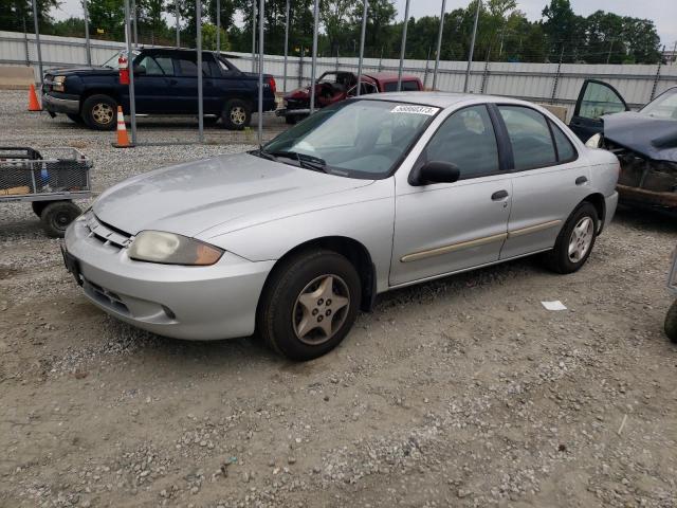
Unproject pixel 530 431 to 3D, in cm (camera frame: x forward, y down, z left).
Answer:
(284, 92, -100)

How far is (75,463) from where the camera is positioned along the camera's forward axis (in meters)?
2.45

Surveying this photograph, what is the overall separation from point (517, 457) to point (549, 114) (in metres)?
3.23

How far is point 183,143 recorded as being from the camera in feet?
36.1

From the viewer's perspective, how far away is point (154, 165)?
8.74 m

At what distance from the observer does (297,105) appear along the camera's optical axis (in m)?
14.8

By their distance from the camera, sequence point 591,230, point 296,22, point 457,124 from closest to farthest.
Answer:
point 457,124
point 591,230
point 296,22

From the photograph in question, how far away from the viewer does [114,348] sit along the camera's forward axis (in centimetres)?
335

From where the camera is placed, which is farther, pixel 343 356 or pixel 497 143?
pixel 497 143

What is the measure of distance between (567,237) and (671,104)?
14.4 ft

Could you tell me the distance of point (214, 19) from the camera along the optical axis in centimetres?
3978

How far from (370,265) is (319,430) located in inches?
43.8

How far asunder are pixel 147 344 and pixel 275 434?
1.19 meters

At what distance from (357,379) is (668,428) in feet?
5.55

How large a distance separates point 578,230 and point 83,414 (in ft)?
13.7

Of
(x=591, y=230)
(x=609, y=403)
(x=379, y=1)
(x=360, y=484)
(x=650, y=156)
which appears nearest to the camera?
(x=360, y=484)

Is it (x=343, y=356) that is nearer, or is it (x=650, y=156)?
(x=343, y=356)

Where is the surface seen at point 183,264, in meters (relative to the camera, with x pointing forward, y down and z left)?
(2.81, 0.05, 0.80)

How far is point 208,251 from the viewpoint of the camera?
9.27 feet

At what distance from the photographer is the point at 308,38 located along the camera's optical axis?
1720 inches

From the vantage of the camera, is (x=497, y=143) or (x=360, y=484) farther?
(x=497, y=143)

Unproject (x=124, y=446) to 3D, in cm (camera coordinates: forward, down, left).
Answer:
(257, 90, 101)

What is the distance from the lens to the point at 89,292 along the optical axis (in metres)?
3.19
